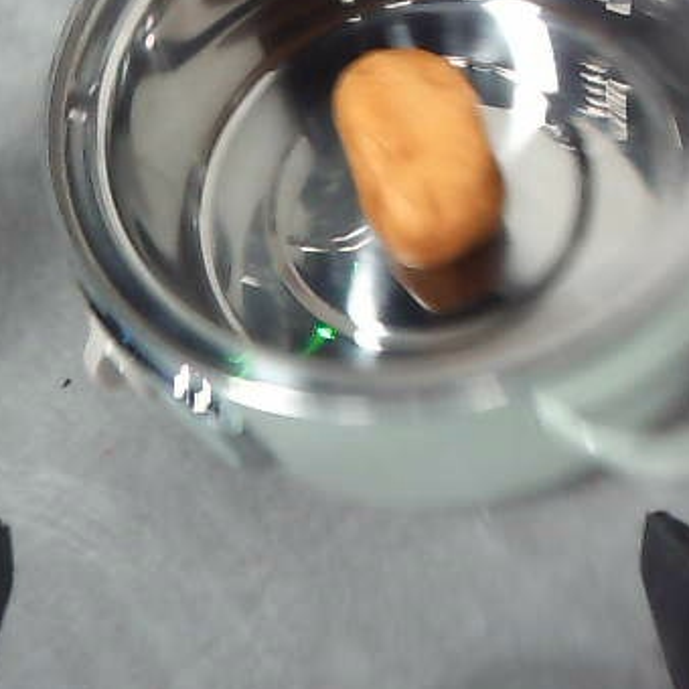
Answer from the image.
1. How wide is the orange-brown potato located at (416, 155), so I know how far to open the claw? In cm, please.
4.9 cm
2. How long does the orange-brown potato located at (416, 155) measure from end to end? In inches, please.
3.3 in
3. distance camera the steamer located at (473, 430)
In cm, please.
25.7 cm
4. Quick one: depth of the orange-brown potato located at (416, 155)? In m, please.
0.318 m
